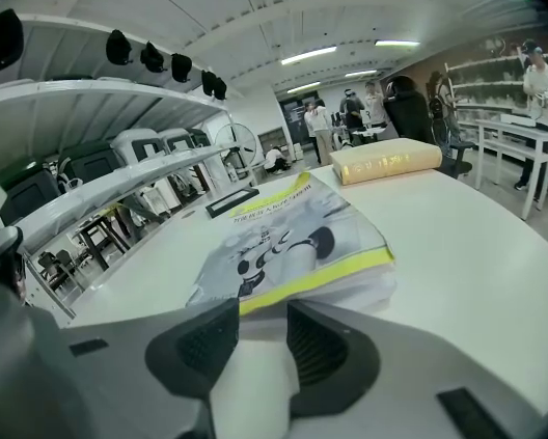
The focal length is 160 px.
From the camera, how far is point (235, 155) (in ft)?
8.387

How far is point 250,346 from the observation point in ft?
0.311

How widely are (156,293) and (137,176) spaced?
0.532 m

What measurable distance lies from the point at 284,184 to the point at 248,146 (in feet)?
8.231

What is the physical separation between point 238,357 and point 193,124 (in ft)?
6.463

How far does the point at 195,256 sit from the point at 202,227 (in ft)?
0.419

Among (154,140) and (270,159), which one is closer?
(154,140)

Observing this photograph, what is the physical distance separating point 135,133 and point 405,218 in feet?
3.658

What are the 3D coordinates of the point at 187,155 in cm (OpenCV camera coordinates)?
(-48.7, -36.8, 77.4)

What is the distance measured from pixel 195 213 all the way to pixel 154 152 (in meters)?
0.592

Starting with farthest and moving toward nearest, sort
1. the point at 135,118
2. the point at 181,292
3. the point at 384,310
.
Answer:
the point at 135,118 → the point at 181,292 → the point at 384,310

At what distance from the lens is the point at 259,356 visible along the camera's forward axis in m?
0.086

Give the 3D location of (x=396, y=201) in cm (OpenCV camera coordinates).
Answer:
(17.4, -2.5, 19.2)

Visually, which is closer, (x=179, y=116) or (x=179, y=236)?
(x=179, y=236)

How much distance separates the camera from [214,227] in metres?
0.329

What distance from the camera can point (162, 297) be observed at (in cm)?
17.8

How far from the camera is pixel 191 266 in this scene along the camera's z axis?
0.748ft

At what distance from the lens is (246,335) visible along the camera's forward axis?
10.3 centimetres

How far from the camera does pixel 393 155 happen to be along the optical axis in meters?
0.253

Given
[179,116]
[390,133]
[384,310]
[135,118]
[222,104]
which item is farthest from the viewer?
[390,133]

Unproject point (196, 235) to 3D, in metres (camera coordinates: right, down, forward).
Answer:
(-0.179, 0.036, 0.336)

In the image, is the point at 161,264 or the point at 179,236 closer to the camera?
the point at 161,264

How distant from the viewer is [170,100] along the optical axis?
2.421 feet
